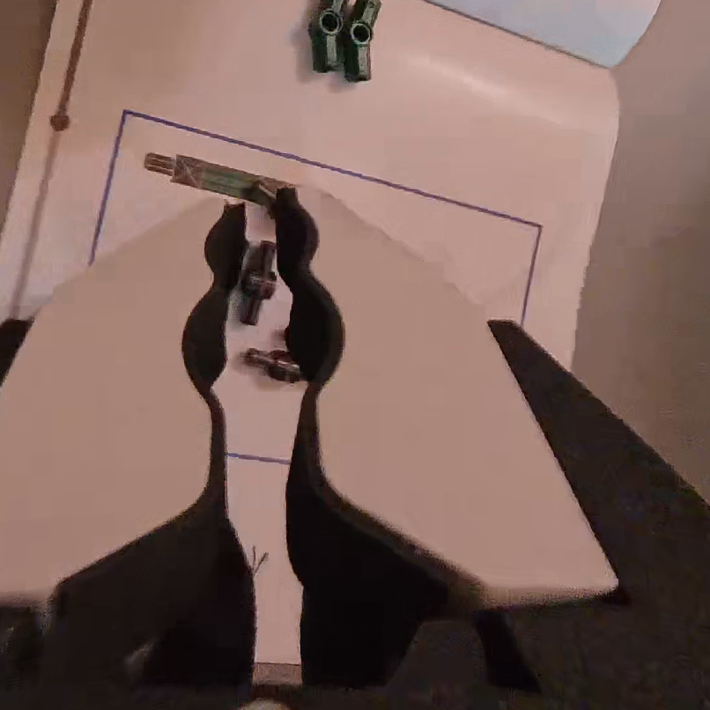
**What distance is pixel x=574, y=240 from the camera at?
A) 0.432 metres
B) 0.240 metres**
B

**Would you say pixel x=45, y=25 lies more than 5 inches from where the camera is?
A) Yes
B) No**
A

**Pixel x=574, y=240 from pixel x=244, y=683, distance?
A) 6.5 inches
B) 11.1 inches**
A

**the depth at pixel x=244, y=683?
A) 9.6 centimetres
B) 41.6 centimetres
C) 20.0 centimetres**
C

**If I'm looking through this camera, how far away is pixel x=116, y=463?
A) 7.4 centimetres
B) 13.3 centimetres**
A

